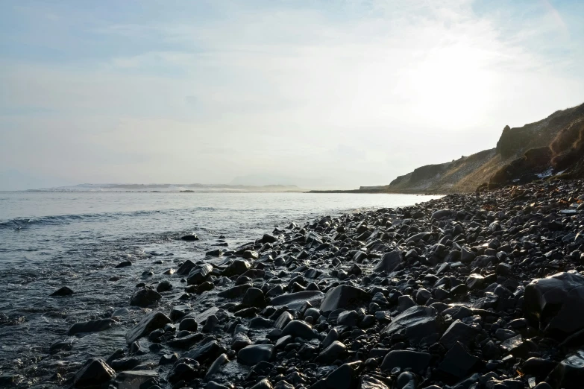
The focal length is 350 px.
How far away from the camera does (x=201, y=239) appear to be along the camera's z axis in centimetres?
1392

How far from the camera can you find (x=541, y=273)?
4.93 m

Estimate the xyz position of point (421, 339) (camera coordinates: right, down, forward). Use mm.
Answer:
(1285, 1445, 3520)

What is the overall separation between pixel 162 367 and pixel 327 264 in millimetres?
5256

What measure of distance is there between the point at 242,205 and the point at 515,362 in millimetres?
32805

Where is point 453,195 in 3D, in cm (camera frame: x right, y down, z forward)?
(1280, 9, 2806)

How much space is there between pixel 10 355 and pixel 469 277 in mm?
5904

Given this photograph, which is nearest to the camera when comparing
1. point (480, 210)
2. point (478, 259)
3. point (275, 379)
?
point (275, 379)

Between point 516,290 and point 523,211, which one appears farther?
point 523,211

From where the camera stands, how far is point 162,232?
1557 cm

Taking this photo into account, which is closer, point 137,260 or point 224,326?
point 224,326

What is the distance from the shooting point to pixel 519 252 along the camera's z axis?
18.8 feet

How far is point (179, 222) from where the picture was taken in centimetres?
1970

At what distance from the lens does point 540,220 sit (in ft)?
26.9

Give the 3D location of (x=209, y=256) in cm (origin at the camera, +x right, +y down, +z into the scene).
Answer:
(-241, 183, 1036)

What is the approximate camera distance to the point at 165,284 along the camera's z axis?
6.98m

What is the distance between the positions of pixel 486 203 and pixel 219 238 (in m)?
11.1

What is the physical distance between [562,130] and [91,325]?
101 ft

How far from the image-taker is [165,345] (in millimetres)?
4336

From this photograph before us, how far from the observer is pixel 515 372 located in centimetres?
279

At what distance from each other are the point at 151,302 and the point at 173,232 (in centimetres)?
986

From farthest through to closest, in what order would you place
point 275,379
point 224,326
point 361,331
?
point 224,326 → point 361,331 → point 275,379

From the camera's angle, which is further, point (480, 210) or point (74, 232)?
point (74, 232)
